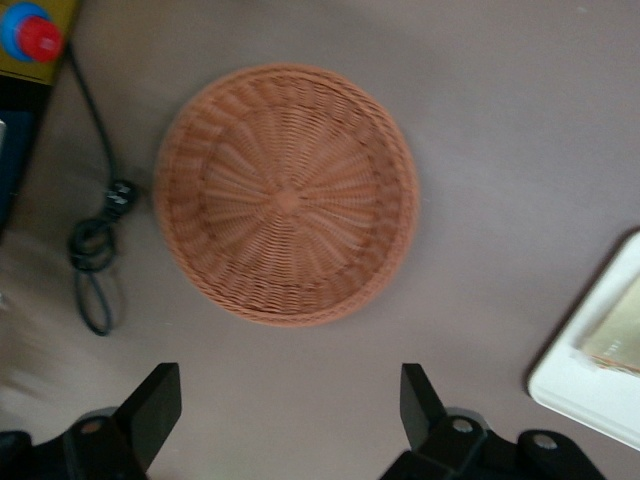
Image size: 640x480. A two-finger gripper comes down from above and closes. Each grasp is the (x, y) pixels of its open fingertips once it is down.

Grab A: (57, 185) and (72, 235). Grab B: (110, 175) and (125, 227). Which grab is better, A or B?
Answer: B

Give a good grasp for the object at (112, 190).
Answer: [[91, 206], [133, 226]]

